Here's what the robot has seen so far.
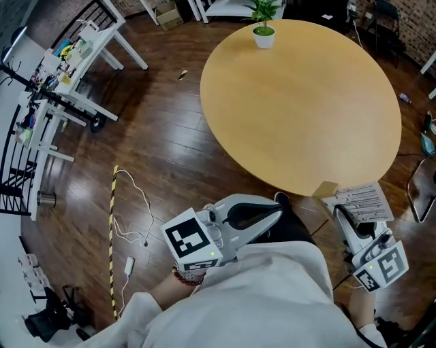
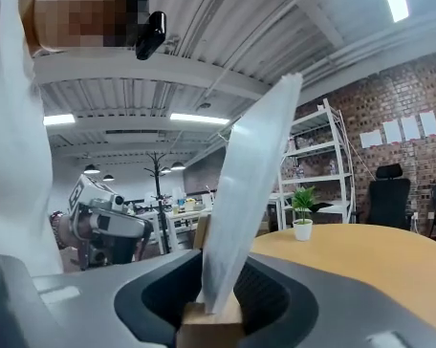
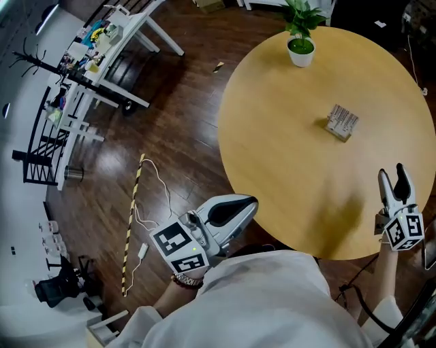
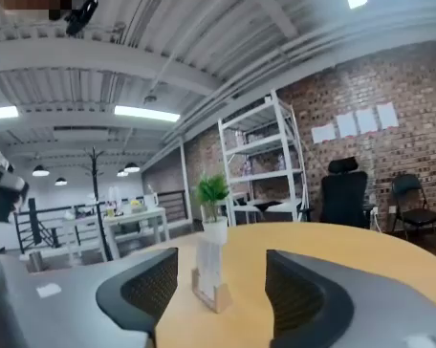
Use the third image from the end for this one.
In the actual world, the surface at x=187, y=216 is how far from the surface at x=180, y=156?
The direct distance between the surface at x=187, y=216 and the surface at x=180, y=156 works out to 13.2 feet.
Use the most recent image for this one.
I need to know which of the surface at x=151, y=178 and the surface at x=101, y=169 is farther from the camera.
Of the surface at x=151, y=178 and the surface at x=101, y=169, the camera is farther from the surface at x=151, y=178.
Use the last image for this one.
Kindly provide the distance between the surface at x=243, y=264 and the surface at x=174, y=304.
The straight-line distance between the surface at x=243, y=264 and the surface at x=174, y=304 is 0.7 feet.
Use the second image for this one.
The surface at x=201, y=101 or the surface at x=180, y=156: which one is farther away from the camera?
Of the pair the surface at x=201, y=101 and the surface at x=180, y=156, the one farther out is the surface at x=180, y=156.
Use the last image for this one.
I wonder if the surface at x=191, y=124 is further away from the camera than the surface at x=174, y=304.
Yes
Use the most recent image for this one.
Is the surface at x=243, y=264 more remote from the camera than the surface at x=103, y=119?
No
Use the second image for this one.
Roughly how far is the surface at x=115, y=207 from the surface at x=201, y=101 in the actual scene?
The distance from the surface at x=115, y=207 to the surface at x=201, y=101 is 8.6 feet.
